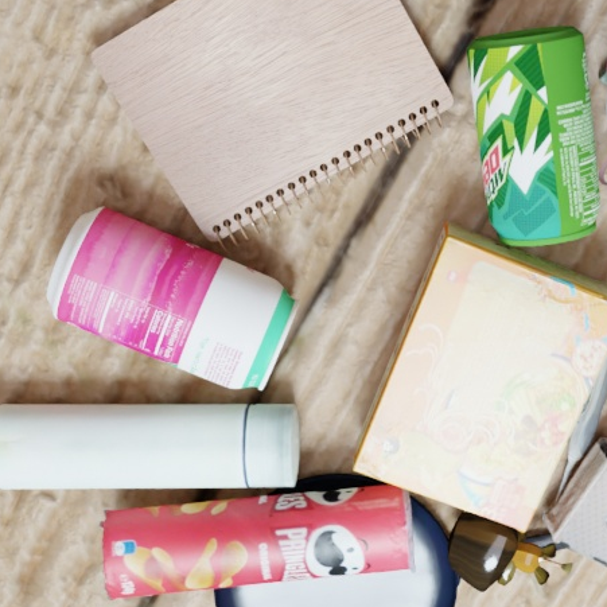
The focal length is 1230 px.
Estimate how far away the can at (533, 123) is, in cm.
88.5
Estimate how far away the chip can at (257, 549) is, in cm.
95.1
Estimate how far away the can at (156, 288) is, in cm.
90.5
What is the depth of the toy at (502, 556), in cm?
98.7
